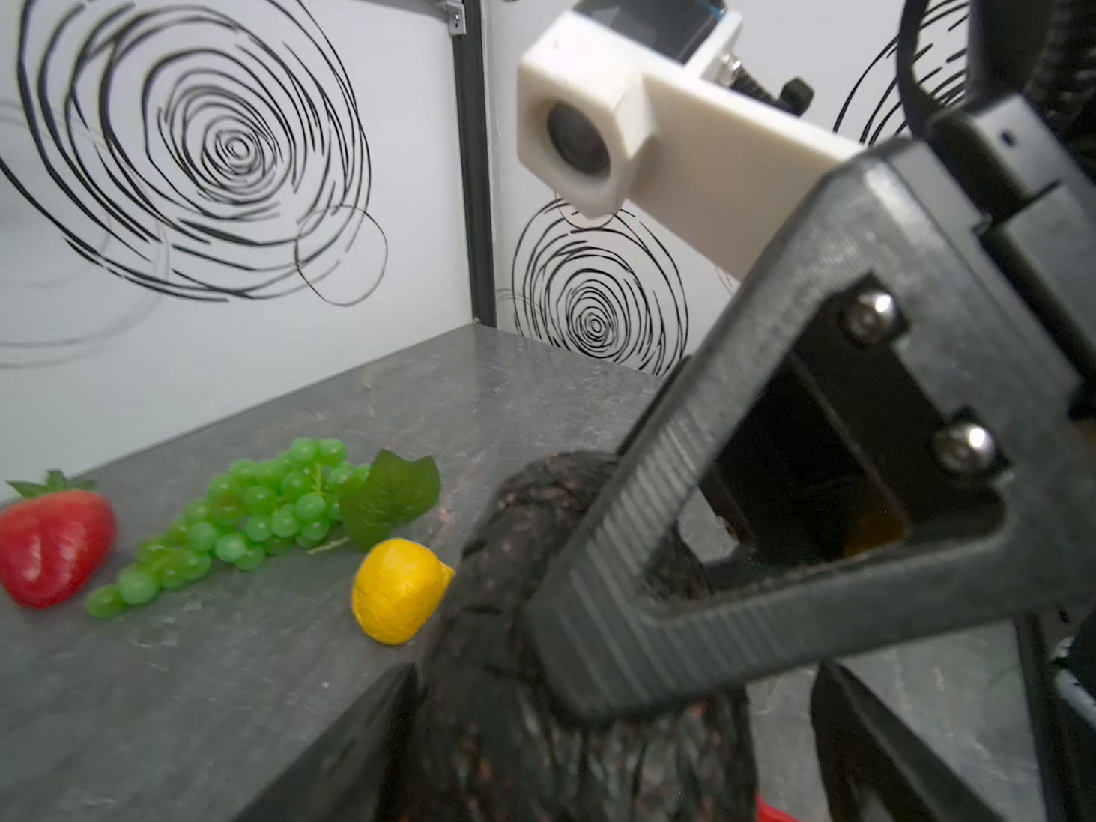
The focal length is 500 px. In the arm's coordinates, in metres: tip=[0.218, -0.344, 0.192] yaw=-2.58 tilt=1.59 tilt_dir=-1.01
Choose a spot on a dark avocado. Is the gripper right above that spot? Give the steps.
Dark avocado: at (527, 759)
Going straight down, the gripper lands at: (615, 689)
Offset right in the image ≈ -0.012 m
Offset up in the image ≈ -0.023 m
Image right, in the arm's axes = (cos(yaw), sin(yaw)) = (cos(-2.58), sin(-2.58)) = (-0.846, -0.533)
Image up, in the arm's axes = (-sin(yaw), cos(yaw)) = (0.533, -0.846)
Move = offset right · image right + offset up · image up = -0.012 · (-0.846, -0.533) + (-0.023) · (0.533, -0.846) = (-0.002, 0.026) m
Target = tip + move = (0.218, -0.344) + (-0.002, 0.026) = (0.216, -0.318) m
Distance to move = √((-0.002)² + 0.026²) = 0.026 m
Lined up (within 0.02 m)? 0.026 ≥ 0.02, so no
